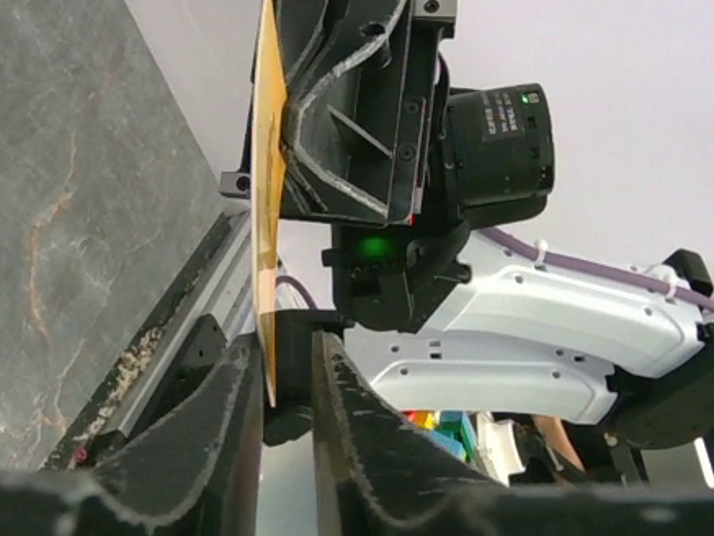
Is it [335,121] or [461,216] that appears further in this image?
[461,216]

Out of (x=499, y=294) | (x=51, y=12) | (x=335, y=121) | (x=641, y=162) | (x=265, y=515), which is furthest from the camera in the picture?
(x=641, y=162)

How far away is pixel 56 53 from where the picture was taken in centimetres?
54.8

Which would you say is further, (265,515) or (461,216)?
(265,515)

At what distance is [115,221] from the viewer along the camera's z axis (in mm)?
559

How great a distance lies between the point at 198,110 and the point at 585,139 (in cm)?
40.4

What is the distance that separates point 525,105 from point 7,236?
327mm

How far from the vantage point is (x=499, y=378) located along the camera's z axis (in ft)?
1.644

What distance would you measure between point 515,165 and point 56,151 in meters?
0.346

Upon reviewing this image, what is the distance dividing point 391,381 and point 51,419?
227 mm

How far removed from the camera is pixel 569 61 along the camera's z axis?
694 millimetres

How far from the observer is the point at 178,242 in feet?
2.113

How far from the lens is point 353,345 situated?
0.507 m

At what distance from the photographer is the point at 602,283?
45.1 centimetres

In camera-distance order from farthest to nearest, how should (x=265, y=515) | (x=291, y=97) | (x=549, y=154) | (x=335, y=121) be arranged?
(x=265, y=515), (x=549, y=154), (x=335, y=121), (x=291, y=97)

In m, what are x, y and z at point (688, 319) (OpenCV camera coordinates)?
(0.208, 0.032, 0.466)

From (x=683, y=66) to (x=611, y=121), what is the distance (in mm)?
78

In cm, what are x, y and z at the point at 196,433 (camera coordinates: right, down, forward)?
(-2.1, 2.1, 9.0)

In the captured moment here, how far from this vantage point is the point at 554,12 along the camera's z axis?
2.202ft

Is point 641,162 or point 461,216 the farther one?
point 641,162

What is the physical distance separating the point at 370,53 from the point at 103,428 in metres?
0.352

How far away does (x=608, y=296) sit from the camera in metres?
0.446

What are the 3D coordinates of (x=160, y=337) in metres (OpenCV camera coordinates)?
(-0.163, 0.058, 0.576)
